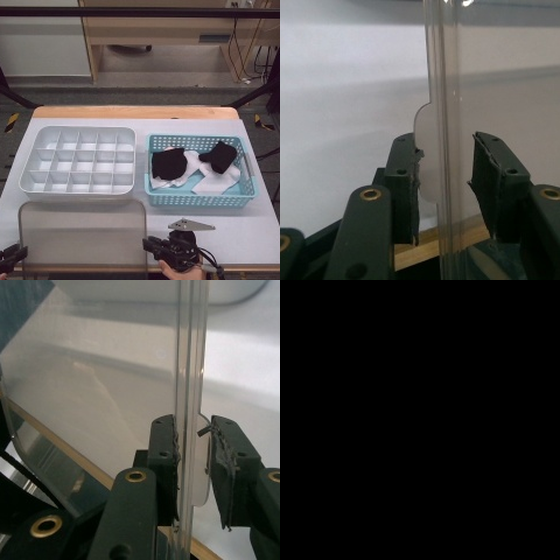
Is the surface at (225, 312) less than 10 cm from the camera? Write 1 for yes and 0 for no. 0
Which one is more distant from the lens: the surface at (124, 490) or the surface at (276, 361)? surface at (276, 361)
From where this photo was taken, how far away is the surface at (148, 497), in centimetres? 6.2
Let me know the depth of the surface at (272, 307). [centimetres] 16.7
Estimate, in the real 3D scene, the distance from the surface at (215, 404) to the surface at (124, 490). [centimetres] 11.1
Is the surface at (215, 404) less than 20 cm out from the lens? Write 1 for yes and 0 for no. 1
